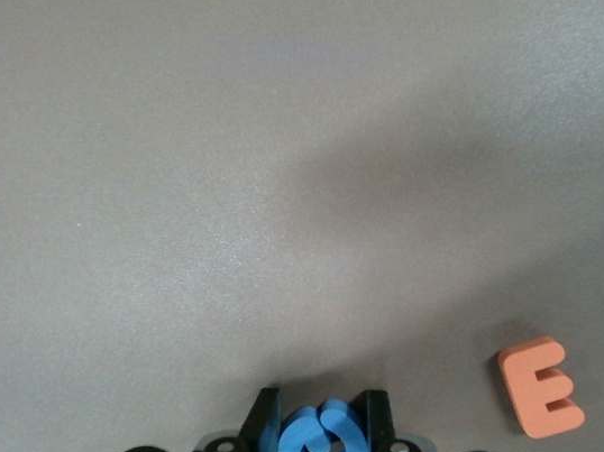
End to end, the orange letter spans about 33 millimetres.
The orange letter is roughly 20 millimetres across.
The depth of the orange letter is 146 millimetres.
